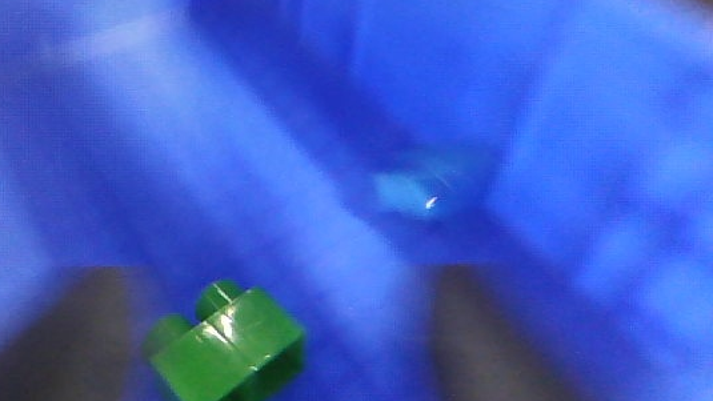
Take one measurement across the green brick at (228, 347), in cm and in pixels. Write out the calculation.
True span ≈ 6.0 cm
Opposite edges: (168, 396), (280, 306)
Apparent span = √((280 - 168)² + (396 - 306)²) = 144 px
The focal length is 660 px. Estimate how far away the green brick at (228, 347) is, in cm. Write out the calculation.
Depth = focal length · true span / apparent span = 660 · 6.0 / 144 = 27.5 cm
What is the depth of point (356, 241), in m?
0.364
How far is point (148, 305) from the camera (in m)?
0.332
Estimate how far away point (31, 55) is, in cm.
45.6
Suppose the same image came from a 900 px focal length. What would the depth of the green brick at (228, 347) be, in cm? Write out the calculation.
Depth = focal length · true span / apparent span = 900 · 6.0 / 144 = 37.5 cm
